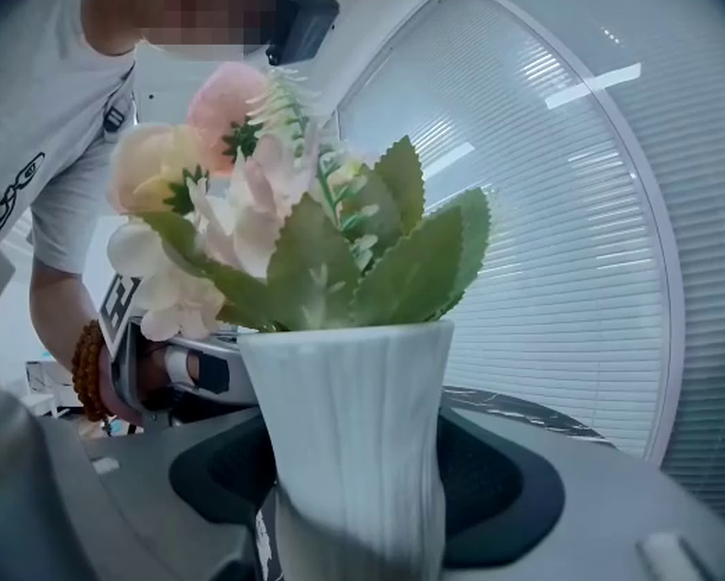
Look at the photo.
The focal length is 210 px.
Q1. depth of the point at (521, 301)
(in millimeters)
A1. 504 mm

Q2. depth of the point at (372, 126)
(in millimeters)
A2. 950 mm

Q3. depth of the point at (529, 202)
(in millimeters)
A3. 518 mm

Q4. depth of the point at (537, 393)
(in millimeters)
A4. 430 mm

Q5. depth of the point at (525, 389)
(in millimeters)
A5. 456 mm

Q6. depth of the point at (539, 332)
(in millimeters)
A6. 460 mm

